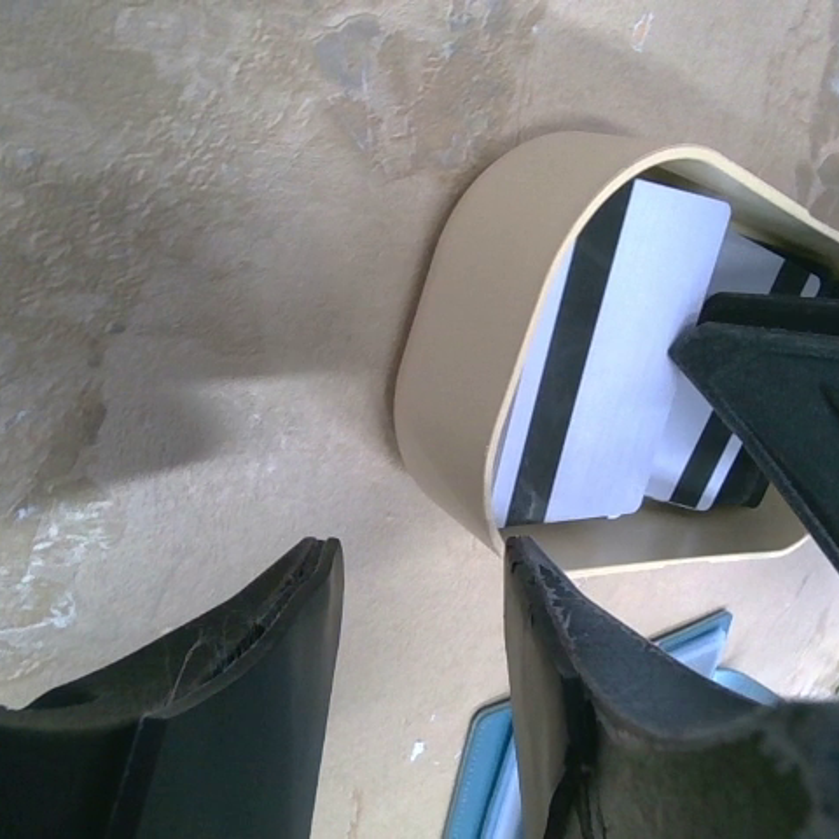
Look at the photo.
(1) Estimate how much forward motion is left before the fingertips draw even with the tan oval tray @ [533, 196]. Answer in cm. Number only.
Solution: 5.7
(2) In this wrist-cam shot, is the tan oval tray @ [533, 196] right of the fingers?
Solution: Yes.
